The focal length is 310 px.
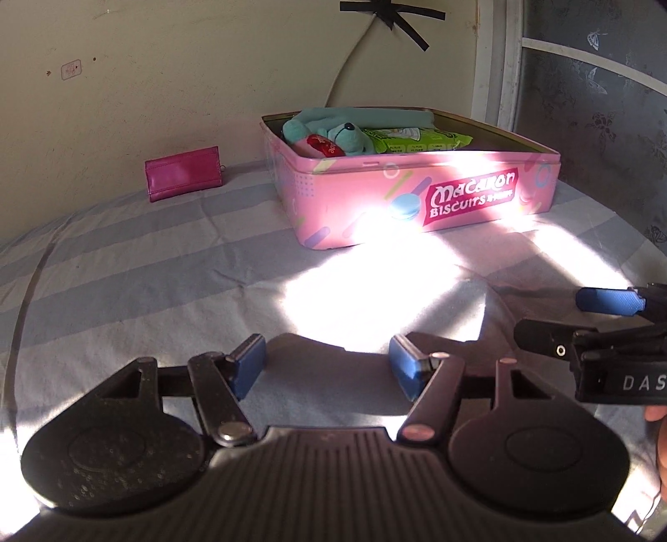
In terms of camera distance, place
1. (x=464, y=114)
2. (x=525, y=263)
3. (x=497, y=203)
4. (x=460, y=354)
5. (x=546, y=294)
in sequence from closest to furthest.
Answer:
(x=460, y=354) → (x=546, y=294) → (x=525, y=263) → (x=497, y=203) → (x=464, y=114)

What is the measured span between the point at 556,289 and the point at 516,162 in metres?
0.122

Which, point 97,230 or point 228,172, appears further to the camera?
point 228,172

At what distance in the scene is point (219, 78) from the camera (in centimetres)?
36.4

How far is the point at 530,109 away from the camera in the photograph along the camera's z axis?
48.7 centimetres

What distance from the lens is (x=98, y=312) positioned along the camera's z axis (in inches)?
7.23

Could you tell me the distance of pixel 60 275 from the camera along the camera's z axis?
8.67 inches

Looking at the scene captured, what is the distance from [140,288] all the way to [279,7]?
421 mm

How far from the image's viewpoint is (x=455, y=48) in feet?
1.553

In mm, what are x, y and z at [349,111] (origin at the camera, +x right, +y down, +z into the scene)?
(32, -203, 364)

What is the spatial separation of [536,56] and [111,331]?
0.782 metres

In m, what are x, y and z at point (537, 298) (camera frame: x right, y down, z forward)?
(0.152, 0.021, 0.185)

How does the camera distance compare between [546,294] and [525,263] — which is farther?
[525,263]

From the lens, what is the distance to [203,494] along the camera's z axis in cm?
4.1

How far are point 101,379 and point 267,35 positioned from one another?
0.457 metres

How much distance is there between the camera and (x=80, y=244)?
0.872ft

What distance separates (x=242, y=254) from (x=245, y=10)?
1.199ft

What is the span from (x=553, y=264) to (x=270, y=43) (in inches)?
17.74

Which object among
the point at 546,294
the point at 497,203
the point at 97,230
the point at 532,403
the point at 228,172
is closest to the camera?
the point at 532,403

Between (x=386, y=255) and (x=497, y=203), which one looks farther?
(x=497, y=203)

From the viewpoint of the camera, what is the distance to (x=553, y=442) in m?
0.046

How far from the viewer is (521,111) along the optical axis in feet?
1.676

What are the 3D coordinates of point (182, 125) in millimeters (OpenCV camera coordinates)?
(-205, -206, 380)
